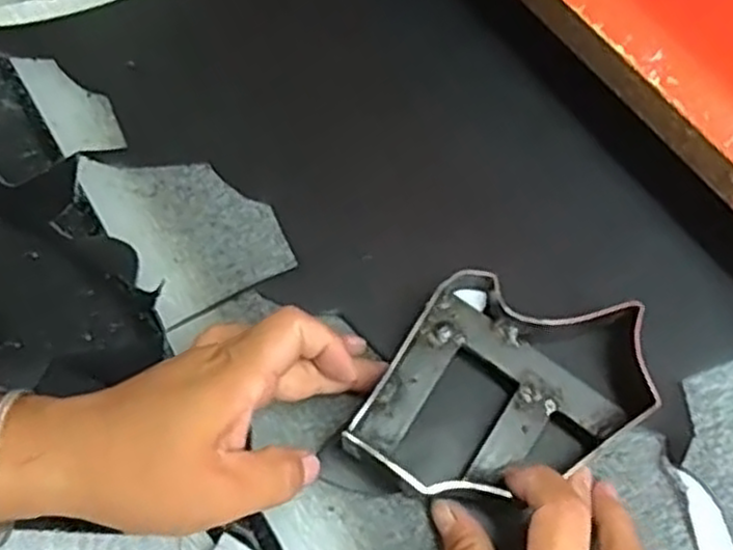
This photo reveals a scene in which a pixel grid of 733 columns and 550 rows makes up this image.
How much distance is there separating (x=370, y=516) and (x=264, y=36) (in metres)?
0.311

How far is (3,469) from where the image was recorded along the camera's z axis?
0.941 feet

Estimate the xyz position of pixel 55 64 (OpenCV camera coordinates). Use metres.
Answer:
(-0.189, -0.127, 0.448)

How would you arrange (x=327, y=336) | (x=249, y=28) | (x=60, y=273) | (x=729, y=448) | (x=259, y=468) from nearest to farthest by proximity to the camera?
(x=259, y=468), (x=327, y=336), (x=729, y=448), (x=60, y=273), (x=249, y=28)

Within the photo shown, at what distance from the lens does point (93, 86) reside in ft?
1.463

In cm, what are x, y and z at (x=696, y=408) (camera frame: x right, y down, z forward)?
(16.5, 6.7, 38.5)

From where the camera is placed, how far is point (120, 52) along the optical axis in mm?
456

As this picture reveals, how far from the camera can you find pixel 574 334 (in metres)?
0.397

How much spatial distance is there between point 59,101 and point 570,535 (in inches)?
14.23

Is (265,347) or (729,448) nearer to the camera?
(265,347)

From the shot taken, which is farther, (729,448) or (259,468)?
(729,448)

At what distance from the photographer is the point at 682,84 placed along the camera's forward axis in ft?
1.267

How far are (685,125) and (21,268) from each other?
0.373 meters

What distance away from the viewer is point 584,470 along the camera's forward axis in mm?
356

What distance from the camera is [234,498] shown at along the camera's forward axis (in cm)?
30.4

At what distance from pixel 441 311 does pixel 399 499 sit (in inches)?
3.62

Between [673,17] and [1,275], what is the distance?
1.285 feet

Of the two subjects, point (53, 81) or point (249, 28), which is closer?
point (53, 81)

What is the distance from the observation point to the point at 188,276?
401mm

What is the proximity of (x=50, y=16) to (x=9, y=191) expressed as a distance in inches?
4.55

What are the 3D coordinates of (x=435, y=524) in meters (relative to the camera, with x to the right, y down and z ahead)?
(0.031, 0.113, 0.346)

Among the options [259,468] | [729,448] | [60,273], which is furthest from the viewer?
[60,273]

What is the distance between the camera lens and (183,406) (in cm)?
29.8
